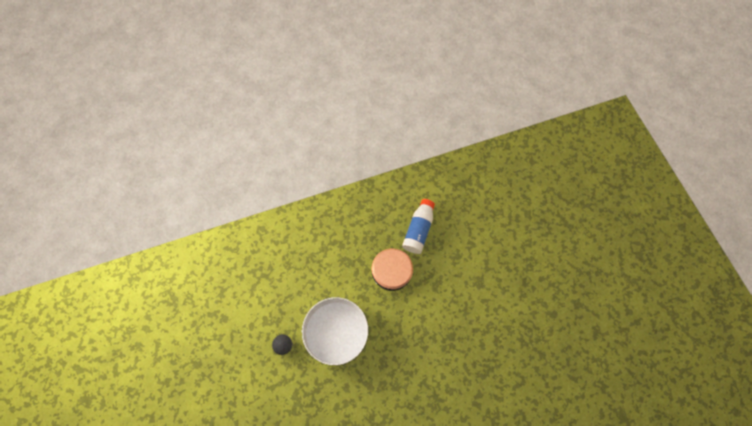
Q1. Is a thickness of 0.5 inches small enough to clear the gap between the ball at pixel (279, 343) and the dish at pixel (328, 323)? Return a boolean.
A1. true

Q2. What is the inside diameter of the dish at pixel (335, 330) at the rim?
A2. 4.9 inches

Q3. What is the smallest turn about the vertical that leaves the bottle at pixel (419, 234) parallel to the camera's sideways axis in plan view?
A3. 70 degrees

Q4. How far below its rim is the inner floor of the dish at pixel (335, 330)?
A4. 1.7 inches

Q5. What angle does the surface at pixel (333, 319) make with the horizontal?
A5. 0 degrees

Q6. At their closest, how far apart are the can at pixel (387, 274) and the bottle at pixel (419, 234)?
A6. 0.5 inches

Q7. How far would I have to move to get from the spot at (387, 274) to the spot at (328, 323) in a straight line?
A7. 6.1 inches

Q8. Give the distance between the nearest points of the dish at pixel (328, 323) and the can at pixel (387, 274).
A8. 2.6 inches

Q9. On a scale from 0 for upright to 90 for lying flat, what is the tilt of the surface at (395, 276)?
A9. 90 degrees

